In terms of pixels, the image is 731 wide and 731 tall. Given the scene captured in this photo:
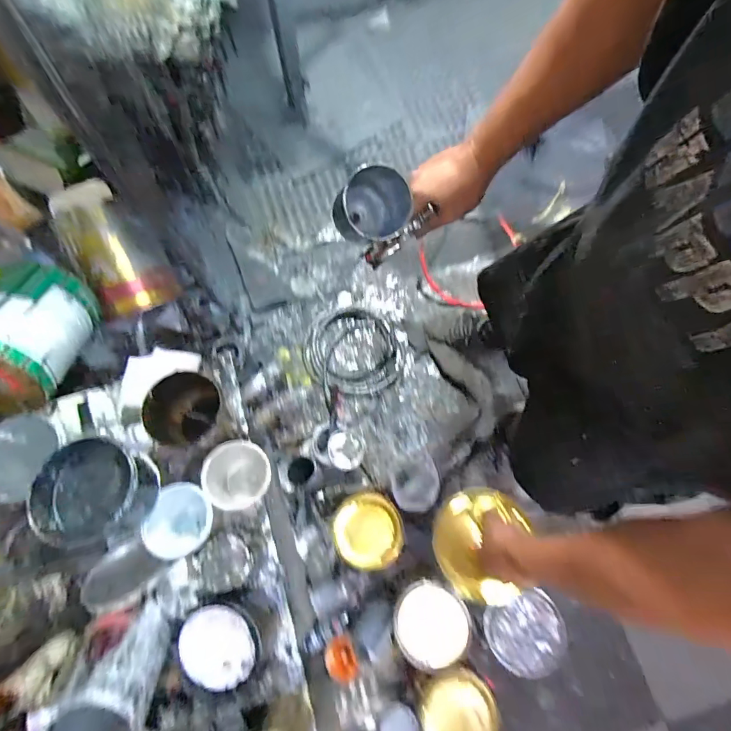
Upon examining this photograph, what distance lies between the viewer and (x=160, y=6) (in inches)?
19.65

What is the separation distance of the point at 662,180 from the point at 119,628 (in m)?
0.71

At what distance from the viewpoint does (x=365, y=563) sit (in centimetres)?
95.5

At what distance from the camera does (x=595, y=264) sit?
2.019 ft

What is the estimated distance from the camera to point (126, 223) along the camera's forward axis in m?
0.81

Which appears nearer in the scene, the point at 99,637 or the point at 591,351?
the point at 99,637

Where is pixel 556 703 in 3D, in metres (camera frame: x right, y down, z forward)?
(0.494, 0.871, 1.071)

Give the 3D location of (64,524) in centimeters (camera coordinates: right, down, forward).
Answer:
(-34.7, 18.3, 47.8)

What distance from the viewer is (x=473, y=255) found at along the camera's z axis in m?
1.46

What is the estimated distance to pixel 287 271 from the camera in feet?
4.67

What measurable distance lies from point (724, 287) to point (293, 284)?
128.3cm

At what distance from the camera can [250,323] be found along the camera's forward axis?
1.35 meters

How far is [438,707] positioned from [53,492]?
0.82m

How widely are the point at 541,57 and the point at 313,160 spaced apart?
1.31m

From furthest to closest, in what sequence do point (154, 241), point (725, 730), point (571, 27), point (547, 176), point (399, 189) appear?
point (547, 176)
point (725, 730)
point (154, 241)
point (399, 189)
point (571, 27)

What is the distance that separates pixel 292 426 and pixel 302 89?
4.281 feet

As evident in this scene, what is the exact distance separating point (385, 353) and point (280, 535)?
0.62m

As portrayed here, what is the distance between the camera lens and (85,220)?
765 mm

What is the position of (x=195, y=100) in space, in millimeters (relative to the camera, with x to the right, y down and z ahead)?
(-249, -389, 608)

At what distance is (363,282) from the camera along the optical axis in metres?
1.46

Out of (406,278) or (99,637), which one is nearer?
(99,637)

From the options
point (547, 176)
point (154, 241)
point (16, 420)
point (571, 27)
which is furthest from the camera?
point (547, 176)
